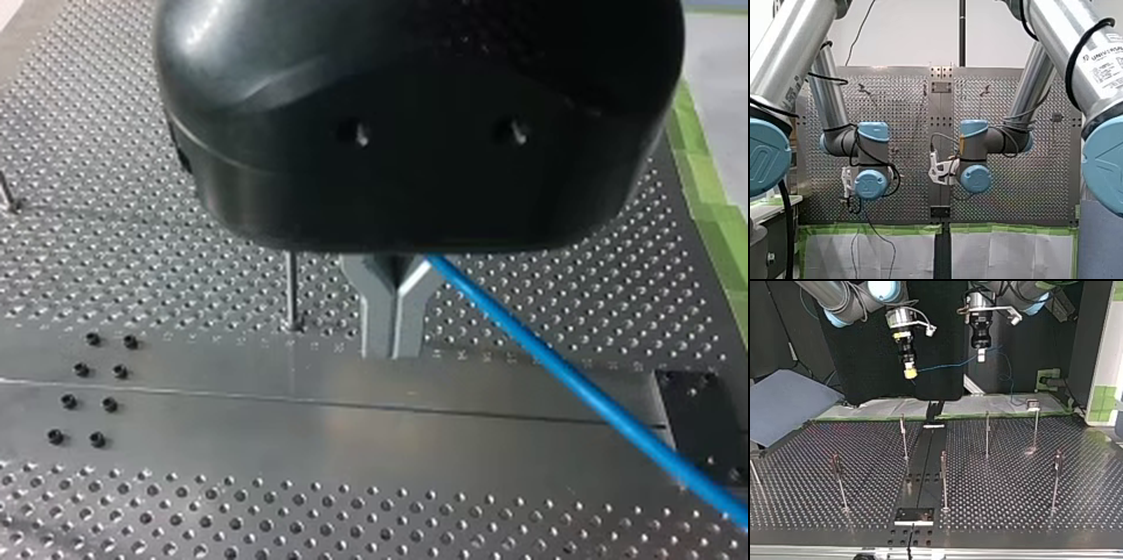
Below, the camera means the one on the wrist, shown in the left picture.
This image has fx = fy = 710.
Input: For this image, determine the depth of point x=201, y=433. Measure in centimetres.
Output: About 50.9 cm
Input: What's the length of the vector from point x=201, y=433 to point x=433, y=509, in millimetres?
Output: About 173 mm
